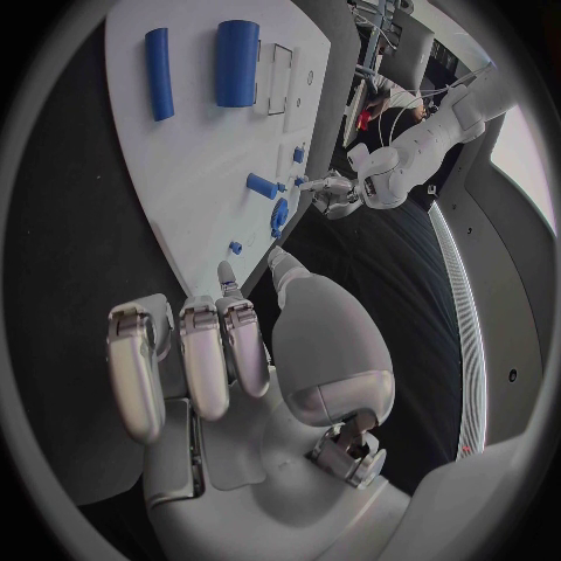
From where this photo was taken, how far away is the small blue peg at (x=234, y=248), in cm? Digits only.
20.0
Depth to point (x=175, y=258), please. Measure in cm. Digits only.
12.6
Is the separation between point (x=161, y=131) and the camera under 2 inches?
No.
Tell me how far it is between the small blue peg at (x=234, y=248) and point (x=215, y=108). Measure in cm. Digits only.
13.2
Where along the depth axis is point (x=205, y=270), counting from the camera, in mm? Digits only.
174
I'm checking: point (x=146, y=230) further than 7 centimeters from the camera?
Yes.
